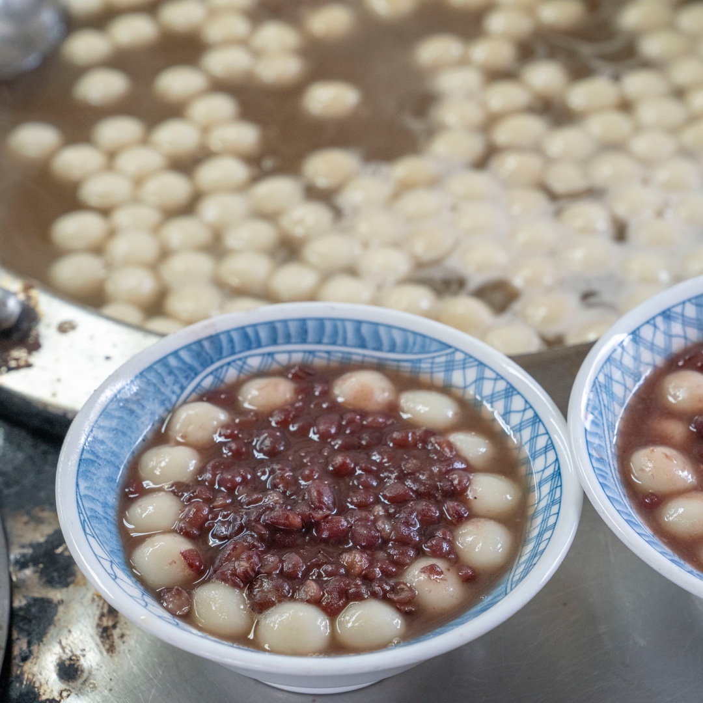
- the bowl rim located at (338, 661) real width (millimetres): 145
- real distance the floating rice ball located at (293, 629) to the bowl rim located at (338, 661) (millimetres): 25
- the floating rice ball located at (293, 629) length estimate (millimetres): 21
